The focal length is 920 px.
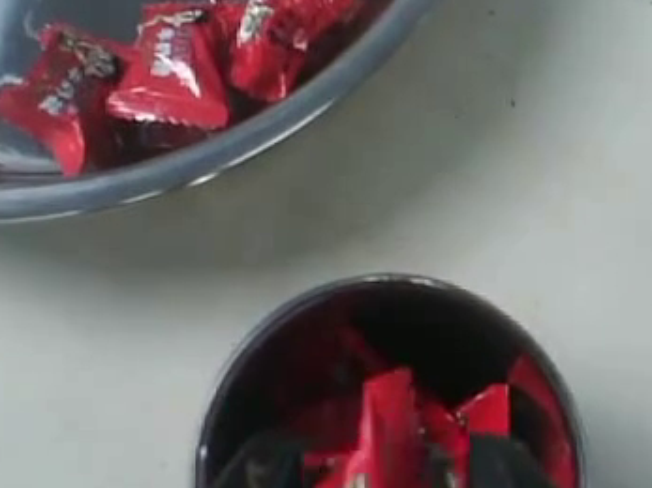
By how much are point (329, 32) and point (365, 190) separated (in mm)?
41

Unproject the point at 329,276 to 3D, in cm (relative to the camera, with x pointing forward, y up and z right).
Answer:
(23.5, -0.8, 0.1)

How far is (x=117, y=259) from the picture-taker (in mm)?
237

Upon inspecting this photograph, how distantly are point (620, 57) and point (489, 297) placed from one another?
77 millimetres

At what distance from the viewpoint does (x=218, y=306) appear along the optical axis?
0.767 feet

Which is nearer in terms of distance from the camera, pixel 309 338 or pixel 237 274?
pixel 309 338

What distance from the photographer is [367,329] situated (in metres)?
0.174

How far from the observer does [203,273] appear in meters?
0.236

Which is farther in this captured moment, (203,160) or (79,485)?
(79,485)

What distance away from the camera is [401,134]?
0.244m

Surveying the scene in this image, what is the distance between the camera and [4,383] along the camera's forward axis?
0.756ft

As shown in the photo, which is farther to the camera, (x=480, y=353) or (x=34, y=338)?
(x=34, y=338)

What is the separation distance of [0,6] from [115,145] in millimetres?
53

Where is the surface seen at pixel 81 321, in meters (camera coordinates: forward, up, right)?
(0.233, -0.019, -0.060)

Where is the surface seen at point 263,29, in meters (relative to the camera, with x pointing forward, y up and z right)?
(0.220, 0.051, -0.014)

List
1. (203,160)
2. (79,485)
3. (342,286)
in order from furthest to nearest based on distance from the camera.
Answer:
(79,485), (203,160), (342,286)

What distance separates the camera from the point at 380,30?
0.203 m

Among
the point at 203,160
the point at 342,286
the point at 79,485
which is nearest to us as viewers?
the point at 342,286

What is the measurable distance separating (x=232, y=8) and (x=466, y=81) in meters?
0.064

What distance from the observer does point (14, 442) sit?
8.95 inches

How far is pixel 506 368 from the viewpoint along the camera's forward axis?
164 millimetres

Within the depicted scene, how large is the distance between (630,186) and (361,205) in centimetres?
7.1
